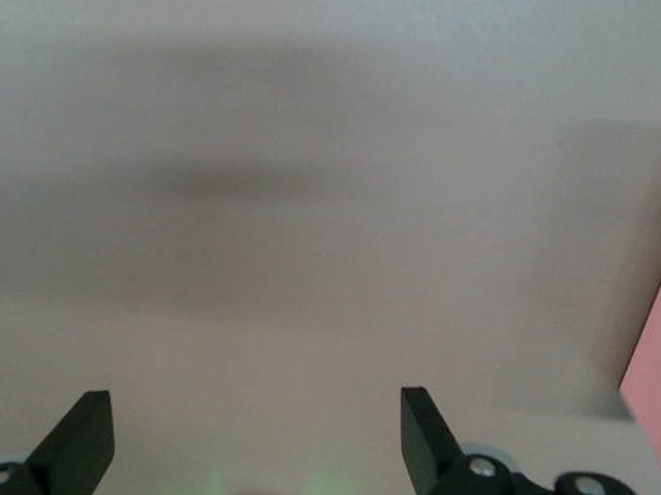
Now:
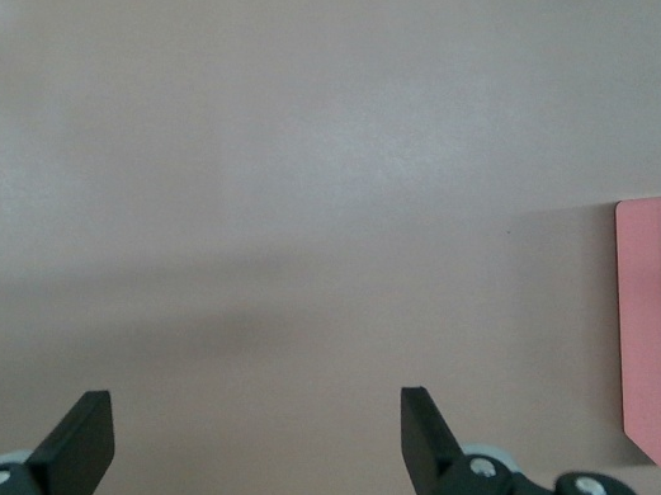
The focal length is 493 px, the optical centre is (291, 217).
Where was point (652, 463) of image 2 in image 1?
[634, 421]
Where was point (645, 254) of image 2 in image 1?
out of view
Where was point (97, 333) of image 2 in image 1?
[21, 198]
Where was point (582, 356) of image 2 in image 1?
[601, 304]
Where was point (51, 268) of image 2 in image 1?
out of view
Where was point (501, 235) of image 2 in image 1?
[545, 147]
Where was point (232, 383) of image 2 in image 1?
[180, 275]
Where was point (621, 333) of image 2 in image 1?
[658, 288]
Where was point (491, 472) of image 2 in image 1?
on the gripper
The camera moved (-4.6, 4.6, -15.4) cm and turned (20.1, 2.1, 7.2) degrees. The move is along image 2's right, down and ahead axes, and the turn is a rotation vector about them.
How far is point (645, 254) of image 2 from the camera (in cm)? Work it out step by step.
Match in image 1: out of view, so can't triangulate
Estimated depth ≈ 55.0 cm
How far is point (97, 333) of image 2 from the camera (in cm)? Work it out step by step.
Match in image 1: (21, 198)
Lens distortion: small
With the camera's turn undone = (21, 198) rotated by (-20.1, -2.1, -7.2) degrees = (-10, 417)
Shift in x = -10 − 97 = -107 px
Pixels from centre = -10 − 291 = -301 px
Depth = (focal length × move right − pixels from centre × move ahead) / shift = (493 × (-4.6) − (-301) × (-15.4)) / (-107) = (-2267.8 − 4635.4) / (-107) = -6903.2 / (-107) = 64.5 cm
